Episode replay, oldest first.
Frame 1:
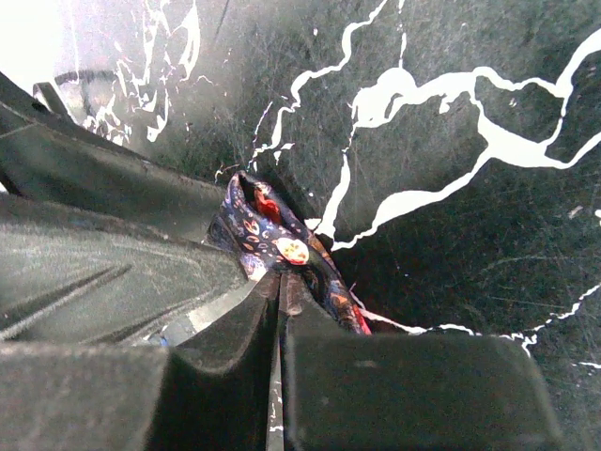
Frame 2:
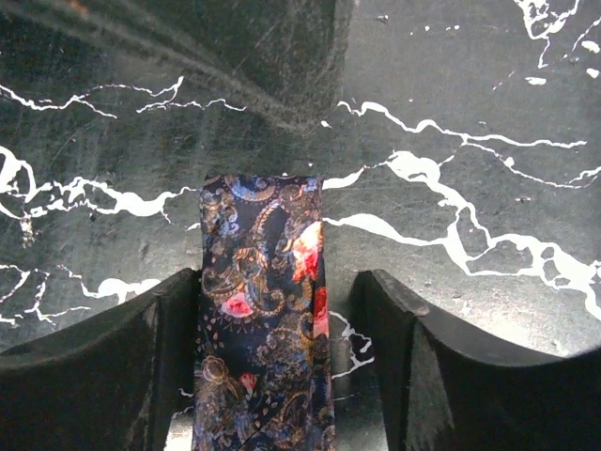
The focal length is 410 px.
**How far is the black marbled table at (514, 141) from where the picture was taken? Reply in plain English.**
The black marbled table at (514, 141) sits about 6.4 in away.

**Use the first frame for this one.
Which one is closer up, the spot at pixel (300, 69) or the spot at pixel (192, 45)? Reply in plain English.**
Should be the spot at pixel (300, 69).

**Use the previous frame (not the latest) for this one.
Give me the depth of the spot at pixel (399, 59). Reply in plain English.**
Looks like 3.9 in.

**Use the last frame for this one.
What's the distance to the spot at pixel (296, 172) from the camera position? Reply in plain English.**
6.3 in, roughly.

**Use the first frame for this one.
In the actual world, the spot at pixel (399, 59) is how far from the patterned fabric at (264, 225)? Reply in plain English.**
Roughly 2.6 in.

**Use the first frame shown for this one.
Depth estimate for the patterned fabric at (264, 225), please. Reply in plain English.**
I'd estimate 5.4 in.

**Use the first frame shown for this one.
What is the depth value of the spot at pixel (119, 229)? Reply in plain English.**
About 4.6 in from the camera.

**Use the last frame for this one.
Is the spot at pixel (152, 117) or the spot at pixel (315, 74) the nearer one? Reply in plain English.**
The spot at pixel (315, 74) is nearer.

